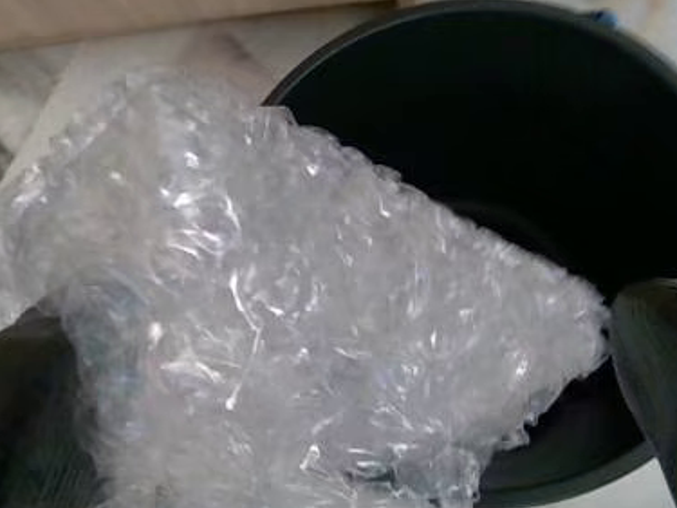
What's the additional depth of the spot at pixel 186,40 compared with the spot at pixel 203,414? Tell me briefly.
by 704 mm

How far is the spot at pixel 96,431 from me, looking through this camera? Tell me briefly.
The depth is 79 mm.

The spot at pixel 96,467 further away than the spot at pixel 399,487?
no

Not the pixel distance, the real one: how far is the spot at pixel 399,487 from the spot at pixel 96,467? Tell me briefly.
My estimate is 51 mm.

